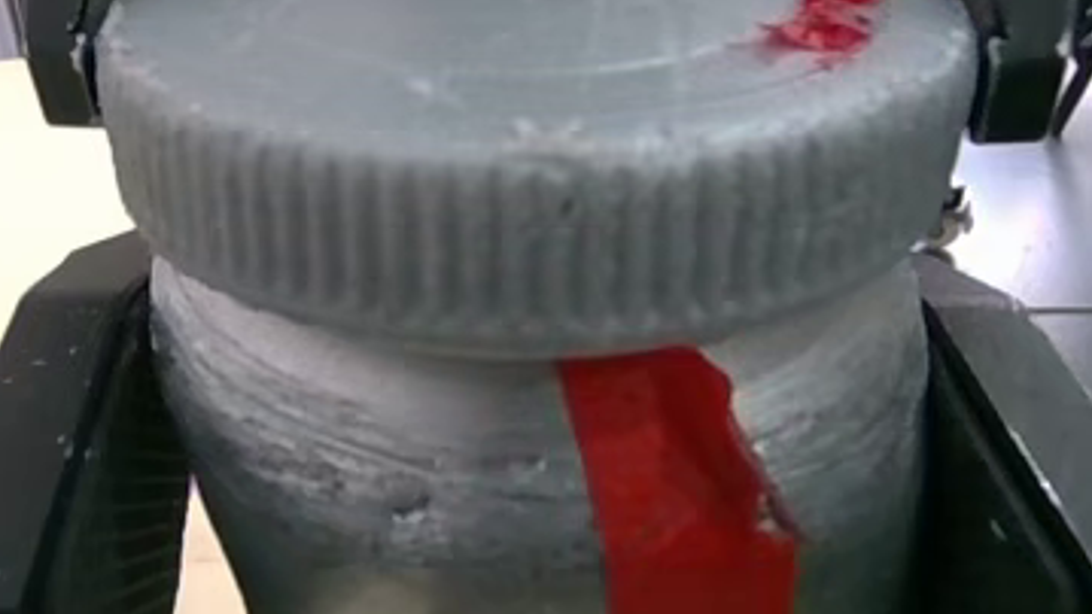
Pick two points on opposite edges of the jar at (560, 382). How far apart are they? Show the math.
Physical size ≈ 4.5 cm
Edges: (162, 382), (926, 382)
Apparent size = 926 - 162 = 764 px
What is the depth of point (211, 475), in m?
0.073
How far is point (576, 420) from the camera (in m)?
0.060
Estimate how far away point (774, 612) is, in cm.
6.4
